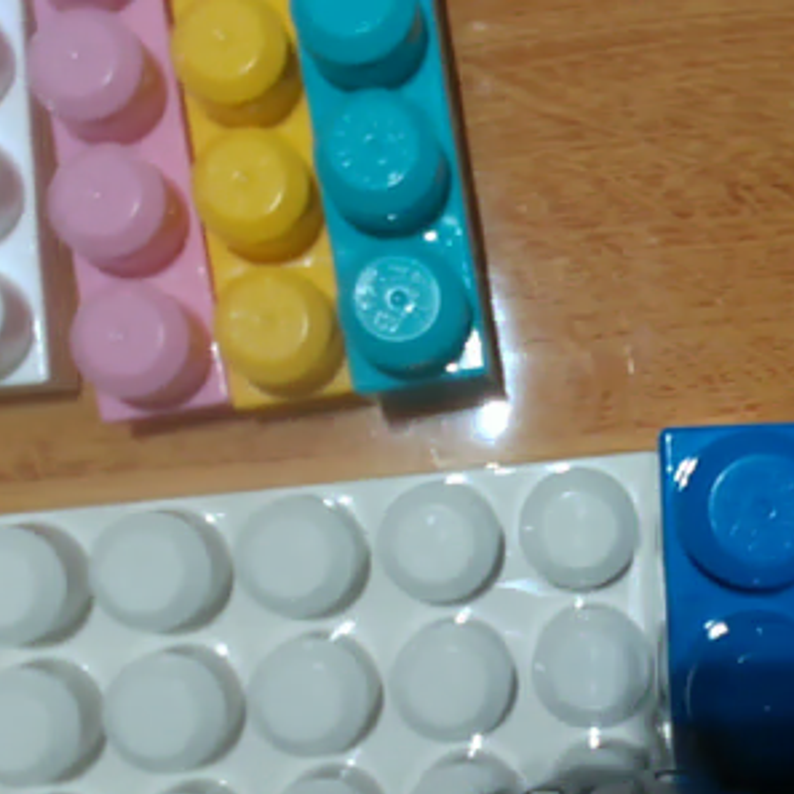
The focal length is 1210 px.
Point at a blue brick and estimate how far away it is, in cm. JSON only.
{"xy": [383, 118], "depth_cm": 25.2}
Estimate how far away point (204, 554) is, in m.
0.272
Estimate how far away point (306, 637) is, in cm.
27.7
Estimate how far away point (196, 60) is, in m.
0.272
